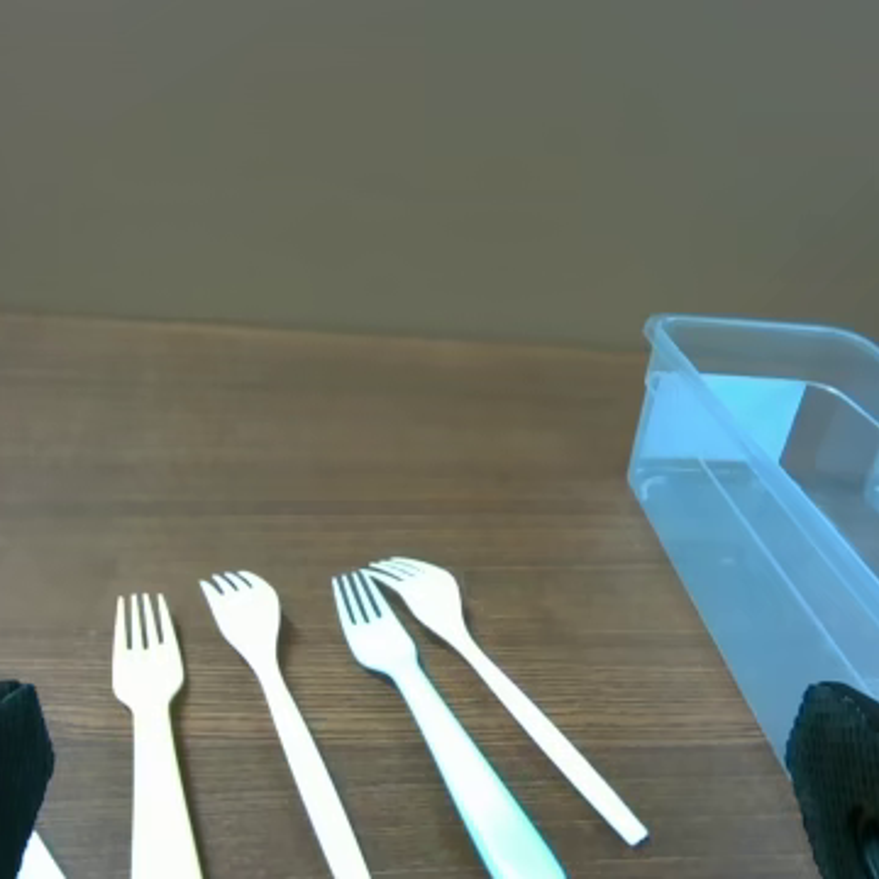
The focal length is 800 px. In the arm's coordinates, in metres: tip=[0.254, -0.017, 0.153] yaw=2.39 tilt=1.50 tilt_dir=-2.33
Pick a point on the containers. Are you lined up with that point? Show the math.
Containers: at (792, 489)
Spot straight below the gripper: below the picture
Gap right in the picture ≈ 0.147 m
Gap up in the picture ≈ 0.183 m
Picture right, in the arm's axes = (cos(yaw), sin(yaw)) = (cos(2.39), sin(2.39)) = (-0.731, 0.683)
Picture up, in the arm's axes = (-sin(yaw), cos(yaw)) = (-0.683, -0.731)
Move = gap right × picture right + gap up × picture up = 0.147 × (-0.731, 0.683) + 0.183 × (-0.683, -0.731) = (-0.232, -0.033) m
New position = tip + move = (0.254, -0.017) + (-0.232, -0.033) = (0.022, -0.050) m
Distance to move = √((-0.232)² + (-0.033)²) = 0.234 m
Lined up (within 0.02 m)? 0.234 ≥ 0.02, so no
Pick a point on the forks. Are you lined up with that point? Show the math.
Forks: at (296, 733)
Spot straight below the gripper: below the picture
Gap right in the picture ≈ -0.029 m
Gap up in the picture ≈ 0.133 m
Picture right, in the arm's axes = (cos(yaw), sin(yaw)) = (cos(2.39), sin(2.39)) = (-0.731, 0.683)
Picture up, in the arm's axes = (-sin(yaw), cos(yaw)) = (-0.683, -0.731)
Move = gap right × picture right + gap up × picture up = -0.029 × (-0.731, 0.683) + 0.133 × (-0.683, -0.731) = (-0.070, -0.117) m
New position = tip + move = (0.254, -0.017) + (-0.070, -0.117) = (0.184, -0.134) m
Distance to move = √((-0.070)² + (-0.117)²) = 0.136 m
Lined up (within 0.02 m)? 0.136 ≥ 0.02, so no
